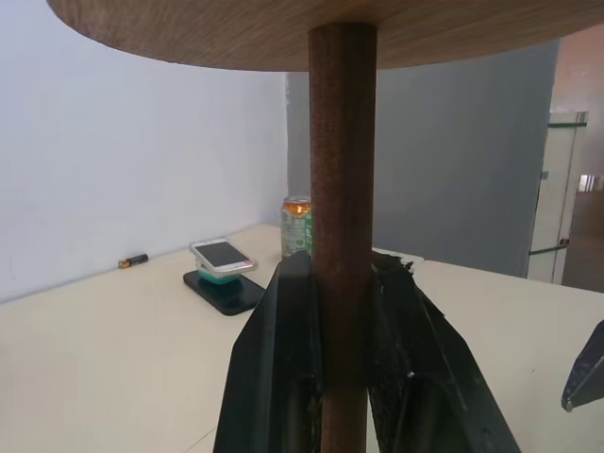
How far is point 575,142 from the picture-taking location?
2.667 feet

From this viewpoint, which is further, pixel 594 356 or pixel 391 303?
pixel 594 356

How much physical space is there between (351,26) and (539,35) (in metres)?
0.048

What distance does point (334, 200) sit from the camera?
73 millimetres

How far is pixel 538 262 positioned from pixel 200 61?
0.952 m

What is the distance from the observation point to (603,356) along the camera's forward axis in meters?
0.146

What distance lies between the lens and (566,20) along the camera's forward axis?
0.078 metres

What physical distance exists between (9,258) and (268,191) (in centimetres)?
45.6

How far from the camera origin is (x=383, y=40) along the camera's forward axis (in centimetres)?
8.5

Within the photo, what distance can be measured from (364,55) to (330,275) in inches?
1.77

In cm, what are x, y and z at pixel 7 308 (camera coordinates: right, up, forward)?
(-38.0, -10.3, 47.2)

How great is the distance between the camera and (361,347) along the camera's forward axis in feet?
0.256

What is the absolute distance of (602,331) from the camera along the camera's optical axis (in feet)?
0.489

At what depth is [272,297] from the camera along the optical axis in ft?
0.238

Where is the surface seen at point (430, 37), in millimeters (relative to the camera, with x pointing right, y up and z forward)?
(29, 44, 84)

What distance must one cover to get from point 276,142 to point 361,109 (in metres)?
0.737

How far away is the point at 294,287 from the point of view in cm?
7.5

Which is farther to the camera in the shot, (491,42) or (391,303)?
(491,42)

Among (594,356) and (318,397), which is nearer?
(318,397)

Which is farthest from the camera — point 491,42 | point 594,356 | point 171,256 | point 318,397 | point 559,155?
point 559,155

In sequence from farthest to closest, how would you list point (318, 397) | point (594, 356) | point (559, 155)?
point (559, 155) > point (594, 356) > point (318, 397)

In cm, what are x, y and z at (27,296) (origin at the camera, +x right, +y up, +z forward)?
(-37.7, -9.5, 50.4)
